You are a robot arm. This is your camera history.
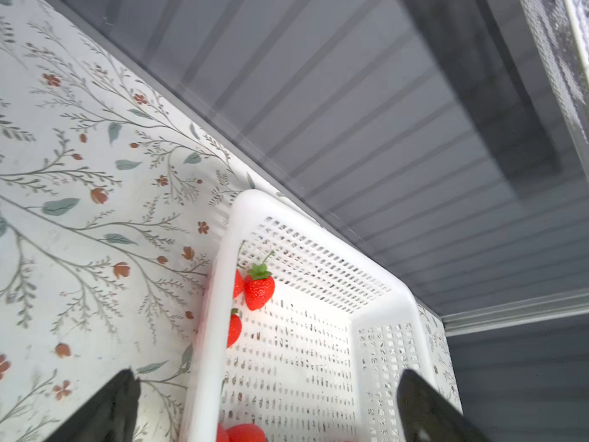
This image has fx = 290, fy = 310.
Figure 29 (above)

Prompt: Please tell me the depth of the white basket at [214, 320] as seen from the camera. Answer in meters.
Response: 0.197 metres

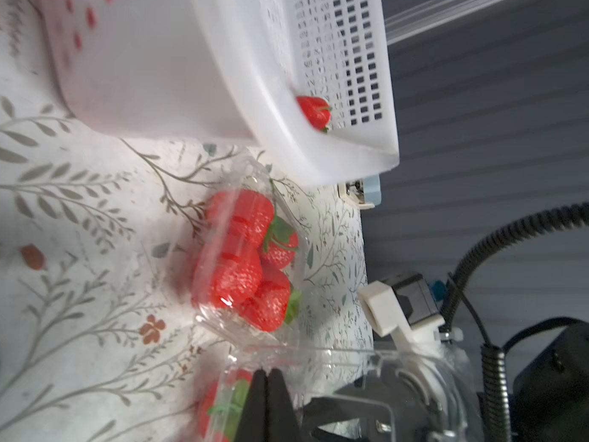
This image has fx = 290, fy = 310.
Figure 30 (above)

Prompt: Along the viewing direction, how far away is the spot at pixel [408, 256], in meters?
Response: 0.678 metres

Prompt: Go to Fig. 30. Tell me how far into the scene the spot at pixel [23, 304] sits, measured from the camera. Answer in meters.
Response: 0.090 metres

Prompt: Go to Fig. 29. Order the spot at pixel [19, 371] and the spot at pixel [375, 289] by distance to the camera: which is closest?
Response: the spot at pixel [19, 371]

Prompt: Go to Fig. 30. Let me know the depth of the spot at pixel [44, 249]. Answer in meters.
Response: 0.098 metres

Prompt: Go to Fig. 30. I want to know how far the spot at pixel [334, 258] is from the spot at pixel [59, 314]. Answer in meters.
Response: 0.367 metres

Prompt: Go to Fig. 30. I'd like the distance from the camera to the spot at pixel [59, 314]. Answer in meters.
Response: 0.100 metres

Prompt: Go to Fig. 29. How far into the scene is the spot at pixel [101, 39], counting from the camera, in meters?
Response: 0.343 metres

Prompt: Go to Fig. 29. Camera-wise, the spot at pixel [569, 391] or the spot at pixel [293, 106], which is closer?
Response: the spot at pixel [293, 106]

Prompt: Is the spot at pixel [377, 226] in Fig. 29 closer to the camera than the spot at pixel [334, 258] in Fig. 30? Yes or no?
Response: no

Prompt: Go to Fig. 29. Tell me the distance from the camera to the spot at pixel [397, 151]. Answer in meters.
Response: 0.472 metres

